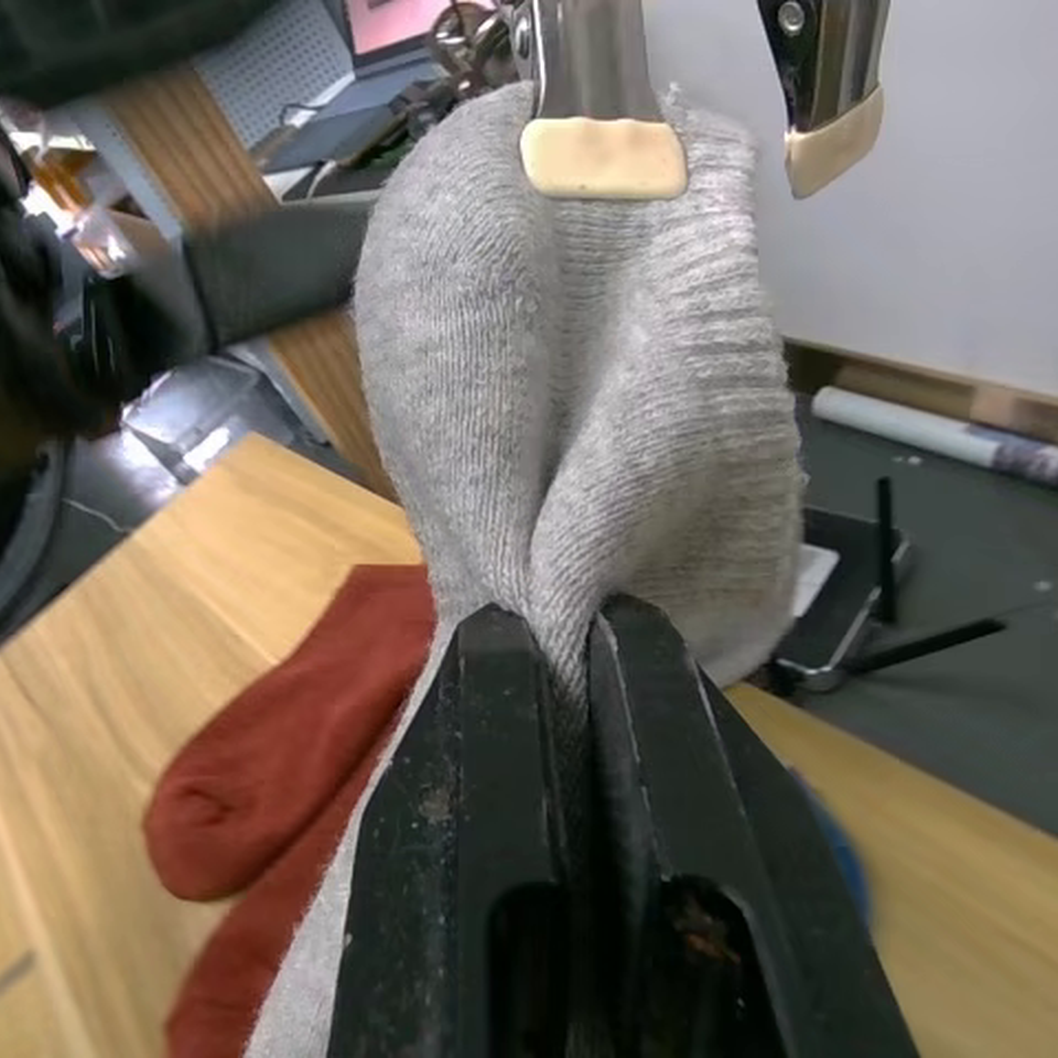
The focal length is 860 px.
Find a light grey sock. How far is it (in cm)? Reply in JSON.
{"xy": [580, 406], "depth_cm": 10.0}
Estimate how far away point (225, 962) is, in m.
0.284
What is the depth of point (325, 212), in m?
0.151
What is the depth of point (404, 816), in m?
0.064
